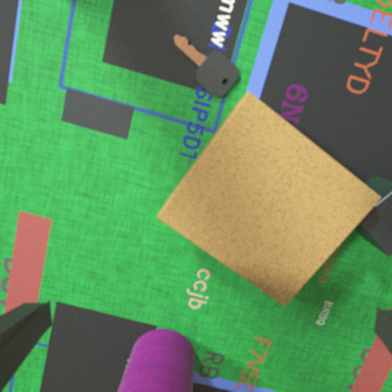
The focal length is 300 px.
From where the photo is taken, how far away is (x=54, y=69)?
0.625ft

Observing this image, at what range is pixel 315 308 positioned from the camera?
0.719ft

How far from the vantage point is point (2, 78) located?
0.634 ft

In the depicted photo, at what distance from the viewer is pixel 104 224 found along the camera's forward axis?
21.2cm

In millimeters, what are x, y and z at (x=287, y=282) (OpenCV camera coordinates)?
(52, 49, 167)

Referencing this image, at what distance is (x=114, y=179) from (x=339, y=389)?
0.786ft

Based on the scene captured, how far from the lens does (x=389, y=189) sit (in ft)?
0.56

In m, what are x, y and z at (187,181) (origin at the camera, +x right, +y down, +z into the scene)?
(-0.004, -0.008, 0.157)

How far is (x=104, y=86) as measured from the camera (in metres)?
0.19

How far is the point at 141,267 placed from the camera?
218 mm

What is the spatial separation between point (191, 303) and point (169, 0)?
202 mm

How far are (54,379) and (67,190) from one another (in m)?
0.15

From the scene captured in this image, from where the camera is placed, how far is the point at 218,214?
16.0cm

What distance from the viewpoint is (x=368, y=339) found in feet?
0.73

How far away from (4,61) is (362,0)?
0.22 meters

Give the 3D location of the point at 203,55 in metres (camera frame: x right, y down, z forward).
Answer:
(0.005, -0.085, 0.181)
